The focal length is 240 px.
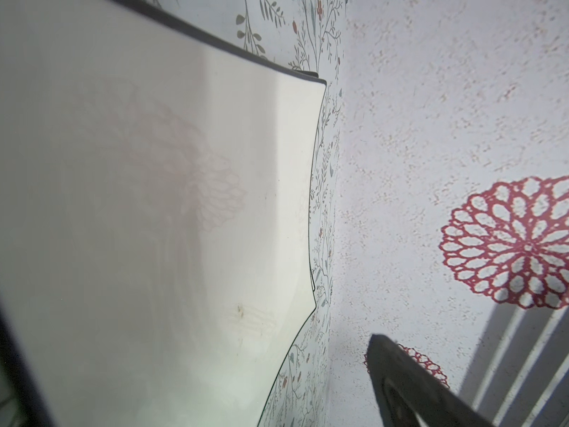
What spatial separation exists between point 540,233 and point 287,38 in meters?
0.44

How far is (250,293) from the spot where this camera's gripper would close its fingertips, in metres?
0.07

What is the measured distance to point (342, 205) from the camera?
497 mm

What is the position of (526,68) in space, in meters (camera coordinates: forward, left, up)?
(0.329, -0.293, 0.165)

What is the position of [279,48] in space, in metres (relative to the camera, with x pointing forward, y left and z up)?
(0.190, 0.005, 0.123)

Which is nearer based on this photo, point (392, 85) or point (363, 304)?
point (392, 85)

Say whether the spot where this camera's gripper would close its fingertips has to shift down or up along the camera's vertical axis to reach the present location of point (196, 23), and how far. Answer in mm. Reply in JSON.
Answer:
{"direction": "up", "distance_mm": 139}

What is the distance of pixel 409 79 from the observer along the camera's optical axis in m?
0.38

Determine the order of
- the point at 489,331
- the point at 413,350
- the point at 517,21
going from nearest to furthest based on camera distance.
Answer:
the point at 517,21
the point at 489,331
the point at 413,350

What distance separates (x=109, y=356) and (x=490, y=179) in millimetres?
484

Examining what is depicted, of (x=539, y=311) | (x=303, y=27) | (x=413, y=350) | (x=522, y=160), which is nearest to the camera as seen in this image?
(x=303, y=27)

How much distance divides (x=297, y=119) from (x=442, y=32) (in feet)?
0.98

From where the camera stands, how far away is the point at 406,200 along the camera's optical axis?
0.45 m

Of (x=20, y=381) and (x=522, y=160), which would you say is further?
(x=522, y=160)

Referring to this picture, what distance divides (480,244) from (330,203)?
9.85 inches

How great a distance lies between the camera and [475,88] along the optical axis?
1.158 ft

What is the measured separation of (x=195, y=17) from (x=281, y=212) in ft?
0.40

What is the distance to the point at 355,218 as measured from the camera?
0.50m

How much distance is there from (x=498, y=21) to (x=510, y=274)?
0.34 m

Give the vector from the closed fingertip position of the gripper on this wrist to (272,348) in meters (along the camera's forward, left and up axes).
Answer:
(0.110, -0.001, -0.056)

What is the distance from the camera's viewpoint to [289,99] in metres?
0.17

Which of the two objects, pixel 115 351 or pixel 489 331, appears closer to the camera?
pixel 115 351

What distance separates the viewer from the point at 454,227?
43.2cm

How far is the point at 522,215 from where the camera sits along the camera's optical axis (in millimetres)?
389

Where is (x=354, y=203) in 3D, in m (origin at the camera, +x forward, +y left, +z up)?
(0.486, -0.132, 0.019)

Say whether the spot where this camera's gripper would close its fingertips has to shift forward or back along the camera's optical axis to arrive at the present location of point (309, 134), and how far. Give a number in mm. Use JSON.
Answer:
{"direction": "forward", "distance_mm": 114}

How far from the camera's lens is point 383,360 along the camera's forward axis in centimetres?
9.3
